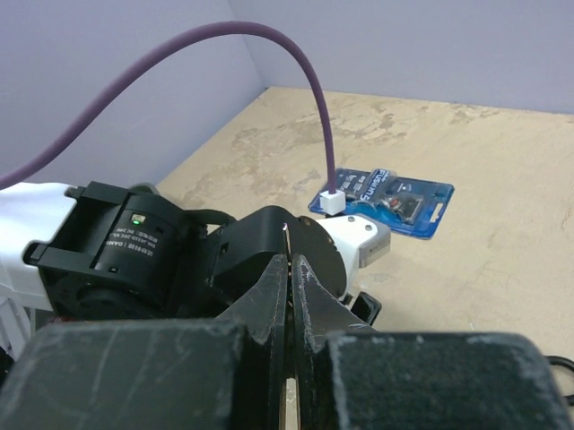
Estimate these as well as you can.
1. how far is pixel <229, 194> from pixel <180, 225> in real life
45.2 cm
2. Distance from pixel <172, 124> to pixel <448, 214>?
62.6 cm
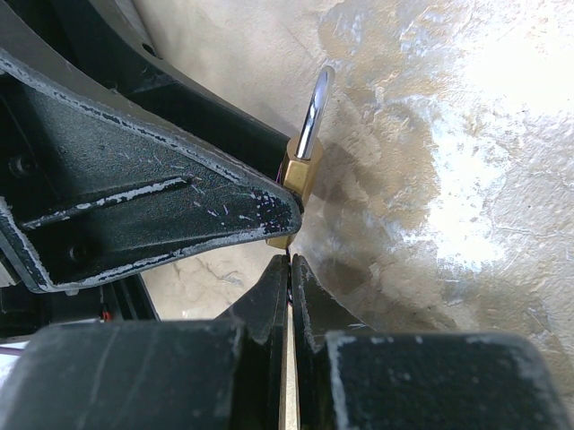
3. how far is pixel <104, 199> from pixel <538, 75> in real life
12.5 cm
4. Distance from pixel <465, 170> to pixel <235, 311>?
7.9 cm
